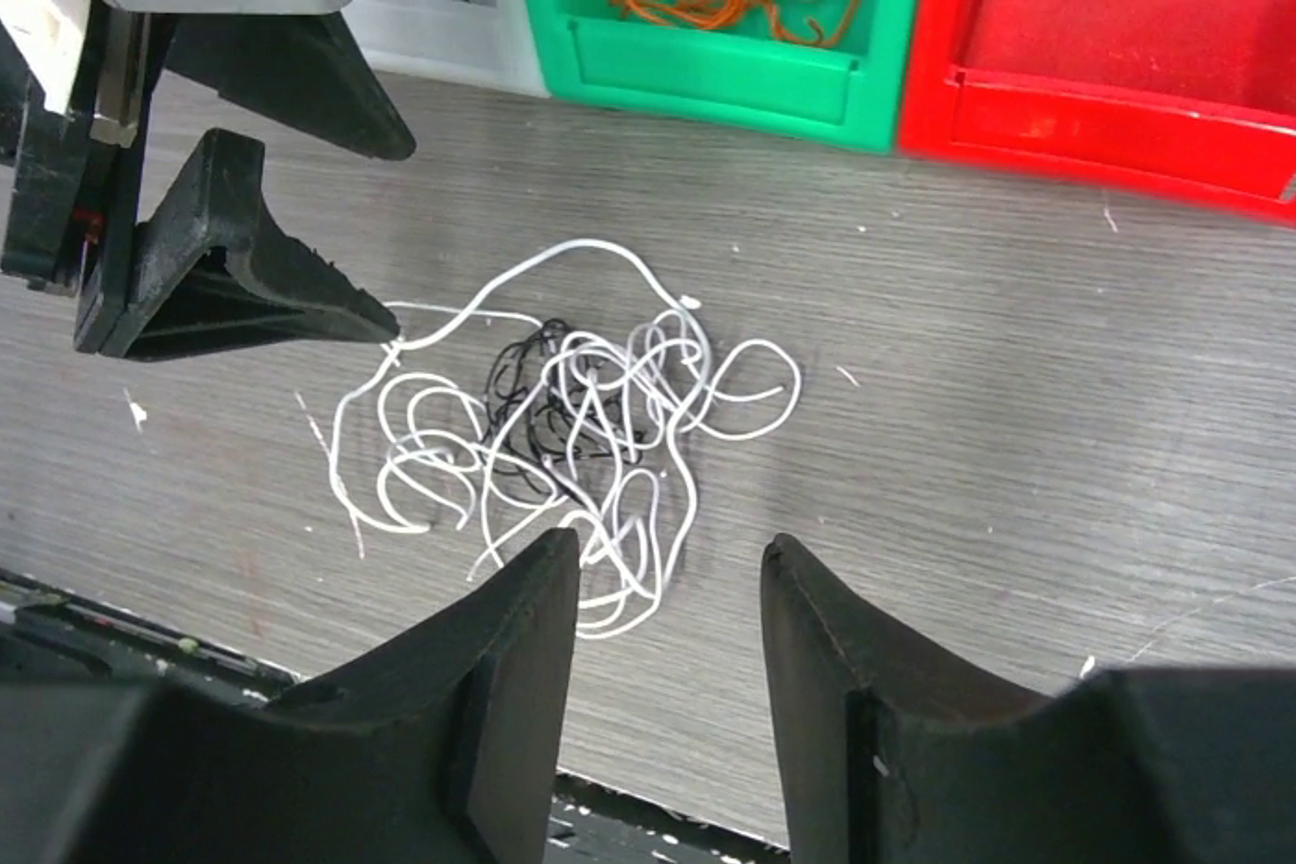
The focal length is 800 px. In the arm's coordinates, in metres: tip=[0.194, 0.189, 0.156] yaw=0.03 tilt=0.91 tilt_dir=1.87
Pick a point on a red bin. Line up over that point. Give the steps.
Red bin: at (1091, 106)
Going straight down, the gripper lands at: (802, 499)
Error right in the image: about 0.087 m
Error up in the image: about 0.110 m
Image right, in the arm's axes = (cos(yaw), sin(yaw)) = (cos(0.03), sin(0.03)) = (1.000, 0.030)
Image up, in the arm's axes = (-sin(yaw), cos(yaw)) = (-0.030, 1.000)
Move = error right * image right + error up * image up = 0.087 * (1.000, 0.030) + 0.110 * (-0.030, 1.000) = (0.084, 0.113) m
Goal = tip + move = (0.194, 0.189) + (0.084, 0.113) = (0.278, 0.302) m
Distance to move = sqrt(0.084^2 + 0.113^2) = 0.141 m
Lined up already (within 0.02 m)? 0.141 >= 0.02, so no
